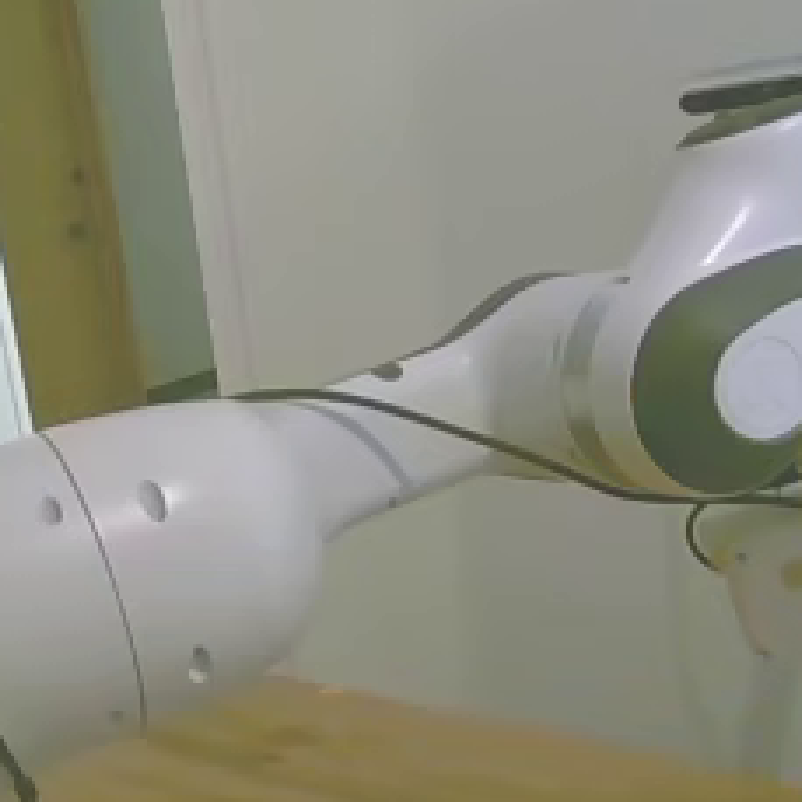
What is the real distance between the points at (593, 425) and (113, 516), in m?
0.209
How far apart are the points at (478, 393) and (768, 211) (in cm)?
14.6
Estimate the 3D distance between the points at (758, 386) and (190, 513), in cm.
22.6
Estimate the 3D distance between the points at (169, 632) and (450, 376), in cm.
22.9
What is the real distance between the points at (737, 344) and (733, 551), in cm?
16.7
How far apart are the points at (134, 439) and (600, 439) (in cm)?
19.5
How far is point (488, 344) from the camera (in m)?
0.614
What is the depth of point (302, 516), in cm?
48.0
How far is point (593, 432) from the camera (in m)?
0.546
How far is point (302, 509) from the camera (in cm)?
48.3
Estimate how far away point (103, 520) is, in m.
0.430
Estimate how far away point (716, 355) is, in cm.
51.1
